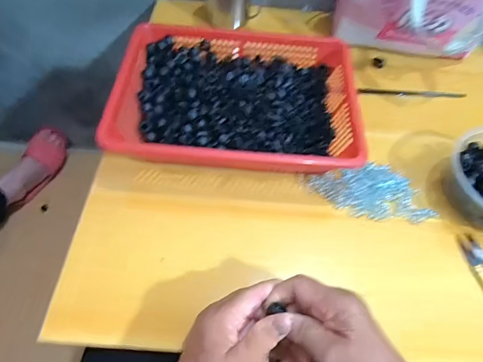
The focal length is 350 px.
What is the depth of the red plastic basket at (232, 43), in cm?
46.1
